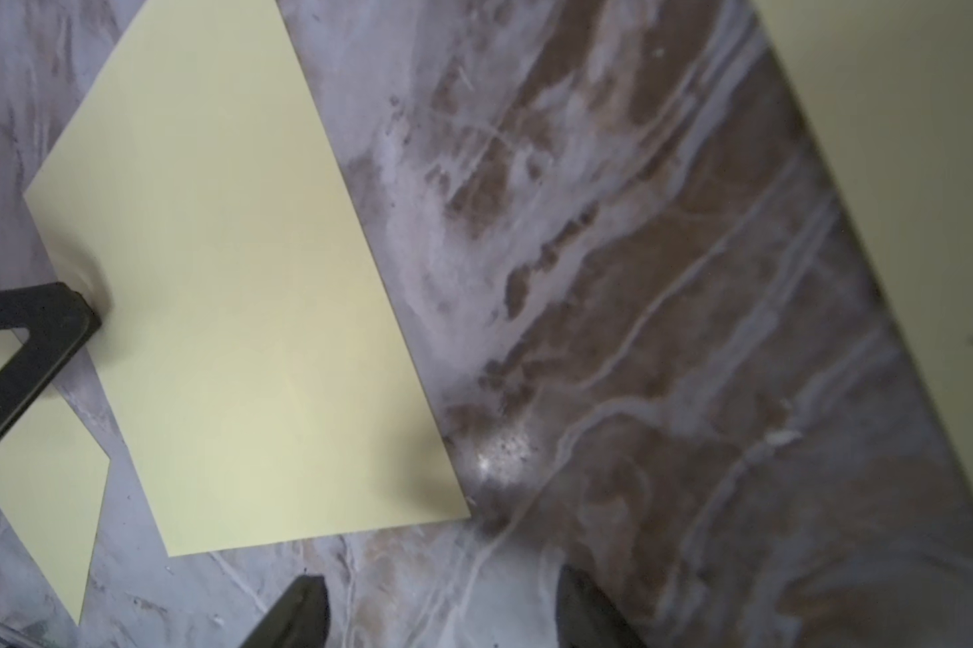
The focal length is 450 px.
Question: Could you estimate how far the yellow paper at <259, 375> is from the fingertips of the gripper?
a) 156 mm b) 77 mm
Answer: b)

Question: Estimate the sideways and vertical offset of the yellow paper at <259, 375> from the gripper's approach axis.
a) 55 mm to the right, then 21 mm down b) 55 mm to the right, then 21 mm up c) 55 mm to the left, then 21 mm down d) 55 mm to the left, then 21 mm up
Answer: d)

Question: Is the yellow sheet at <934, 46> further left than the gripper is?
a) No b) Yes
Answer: a)

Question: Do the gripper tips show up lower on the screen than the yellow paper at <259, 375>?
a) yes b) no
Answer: a)

